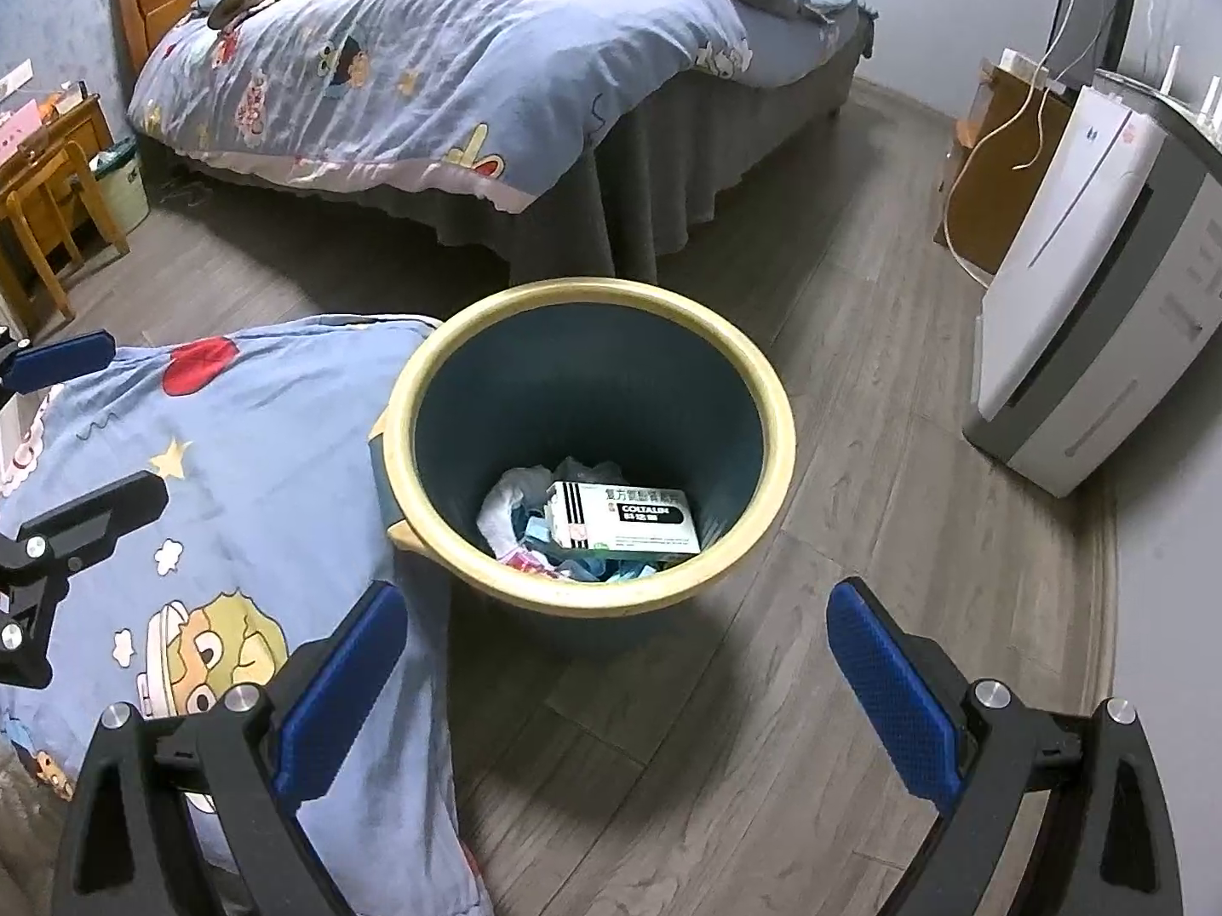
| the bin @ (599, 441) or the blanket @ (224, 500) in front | The blanket. |
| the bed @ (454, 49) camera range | 39 cm. |
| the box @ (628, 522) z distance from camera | 45 cm. |
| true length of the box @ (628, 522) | 14 cm. |
